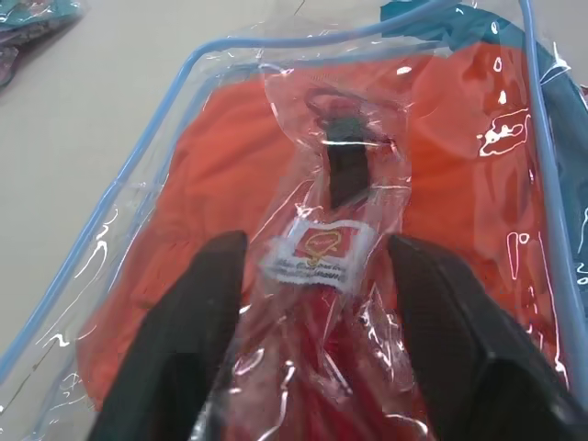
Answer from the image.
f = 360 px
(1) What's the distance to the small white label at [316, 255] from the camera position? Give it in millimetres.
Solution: 103 millimetres.
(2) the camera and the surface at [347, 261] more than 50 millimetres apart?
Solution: Yep.
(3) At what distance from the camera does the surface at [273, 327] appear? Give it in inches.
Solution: 3.8 inches.
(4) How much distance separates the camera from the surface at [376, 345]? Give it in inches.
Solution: 3.6 inches.
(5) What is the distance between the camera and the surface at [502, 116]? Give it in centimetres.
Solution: 12.5 centimetres.
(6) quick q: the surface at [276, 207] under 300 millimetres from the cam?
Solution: Yep.
